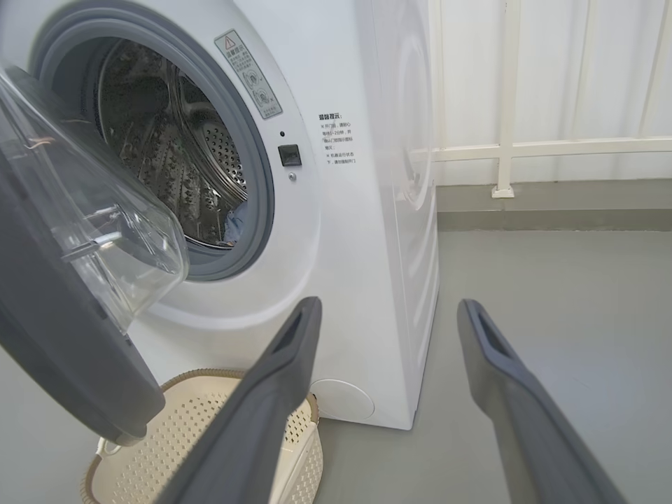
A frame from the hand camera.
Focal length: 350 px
Query: is the door at (x=22, y=280) more distant from the lens than the white railing at (x=630, y=146)
(Y/N)
Result: N.
Query: Quick one: depth of the point at (x=71, y=402)?
Result: Around 206 mm.
Query: What depth does the camera see the point at (x=498, y=211) at?
Result: Around 950 mm.
Query: What's the range from the camera to the point at (x=619, y=445)?
Result: Around 423 mm.
